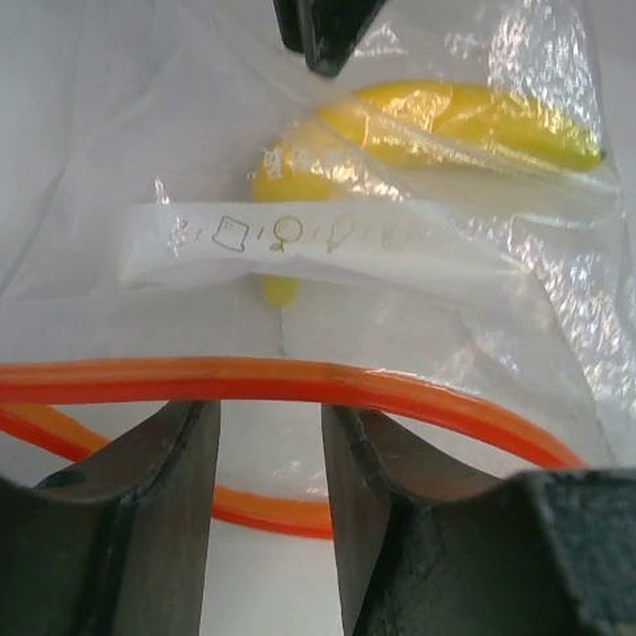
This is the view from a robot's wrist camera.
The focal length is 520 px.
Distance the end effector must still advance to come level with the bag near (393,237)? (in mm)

47 mm

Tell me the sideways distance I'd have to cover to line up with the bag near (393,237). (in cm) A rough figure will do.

4 cm right

